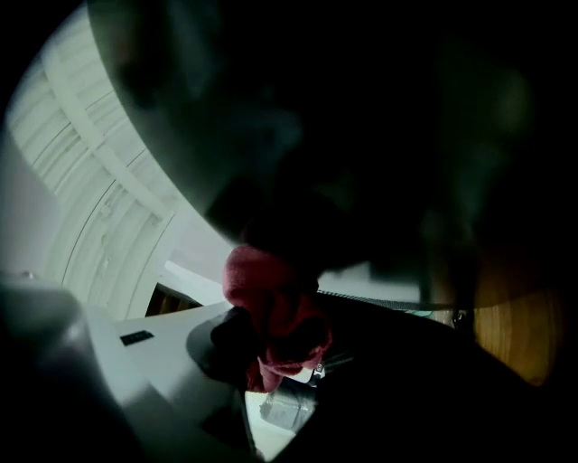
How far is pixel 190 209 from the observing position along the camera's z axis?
4.621 feet

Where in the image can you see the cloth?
(271, 313)

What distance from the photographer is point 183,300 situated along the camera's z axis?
1362 mm

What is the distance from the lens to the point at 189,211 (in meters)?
1.401

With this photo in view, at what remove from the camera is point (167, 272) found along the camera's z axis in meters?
1.102

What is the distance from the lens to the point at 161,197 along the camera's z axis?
1.235 metres
